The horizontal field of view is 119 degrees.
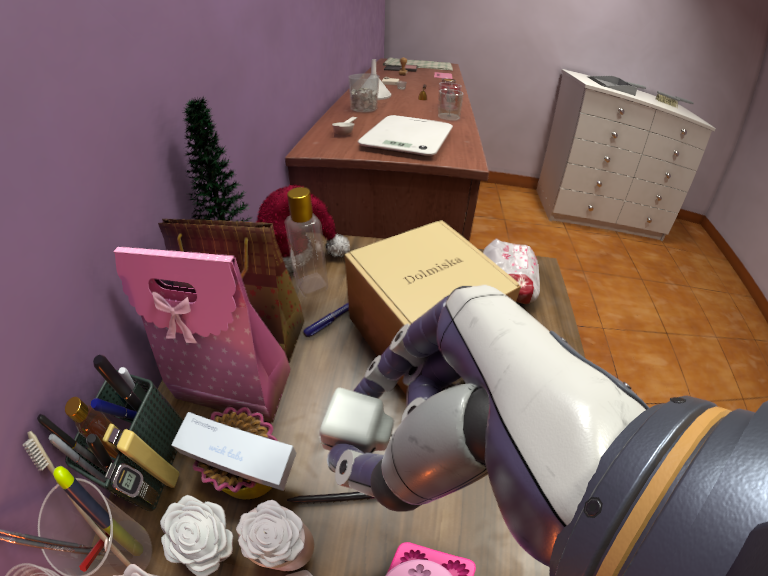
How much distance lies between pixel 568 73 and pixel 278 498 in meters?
2.224

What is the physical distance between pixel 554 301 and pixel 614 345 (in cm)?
116.0

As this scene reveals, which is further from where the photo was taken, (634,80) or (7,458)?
(634,80)

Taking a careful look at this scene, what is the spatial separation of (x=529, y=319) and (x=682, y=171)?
7.760 ft

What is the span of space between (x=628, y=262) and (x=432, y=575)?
2.084 m

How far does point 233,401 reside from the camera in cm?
34.7

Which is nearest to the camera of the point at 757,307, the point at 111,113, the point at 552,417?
the point at 552,417

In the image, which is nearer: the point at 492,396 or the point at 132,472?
the point at 492,396

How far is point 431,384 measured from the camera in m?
0.166

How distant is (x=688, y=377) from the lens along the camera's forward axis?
121.8 cm

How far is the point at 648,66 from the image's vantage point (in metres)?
1.570

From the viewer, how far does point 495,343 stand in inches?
4.00

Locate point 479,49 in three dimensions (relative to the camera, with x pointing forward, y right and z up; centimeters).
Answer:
(176.3, 54.4, 136.0)

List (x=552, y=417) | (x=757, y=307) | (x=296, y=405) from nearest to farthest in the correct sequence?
(x=552, y=417)
(x=296, y=405)
(x=757, y=307)

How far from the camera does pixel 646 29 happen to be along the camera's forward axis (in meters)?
1.416

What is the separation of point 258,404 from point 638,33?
2.547 metres

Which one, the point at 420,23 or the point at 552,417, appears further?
the point at 420,23

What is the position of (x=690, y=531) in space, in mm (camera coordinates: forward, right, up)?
(31, 44, -35)

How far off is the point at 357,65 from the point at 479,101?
3.367 feet

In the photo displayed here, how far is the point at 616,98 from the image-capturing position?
144.5 cm

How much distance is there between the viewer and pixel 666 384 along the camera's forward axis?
1.205 metres

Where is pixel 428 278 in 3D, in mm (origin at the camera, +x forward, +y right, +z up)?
(375, 45, 10)

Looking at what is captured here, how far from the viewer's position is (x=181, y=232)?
0.340 m
